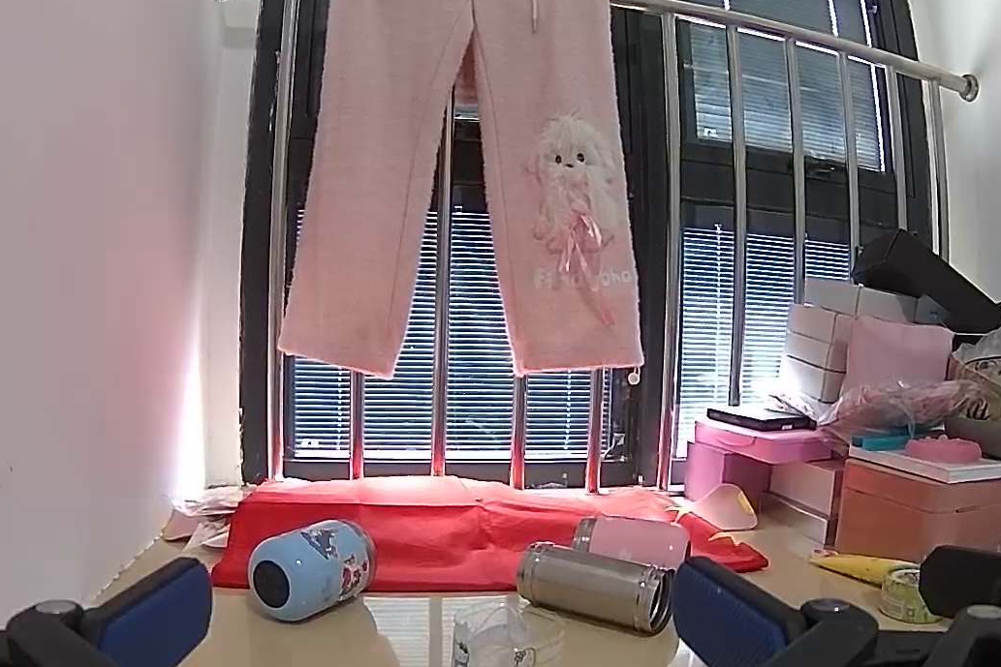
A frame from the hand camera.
### Which is nearer in depth, the red cloth at [438, 531] or the blue cartoon-printed cup?
[A] the red cloth
[B] the blue cartoon-printed cup
[B] the blue cartoon-printed cup

### Can you estimate how wide the blue cartoon-printed cup actually is?
[A] 79 millimetres
[B] 115 millimetres
[A] 79 millimetres

### Q: distance between the red cloth at [438, 531] and the blue cartoon-printed cup at [320, 566]?
[A] 398 millimetres
[B] 605 millimetres
[C] 262 millimetres
[C] 262 millimetres

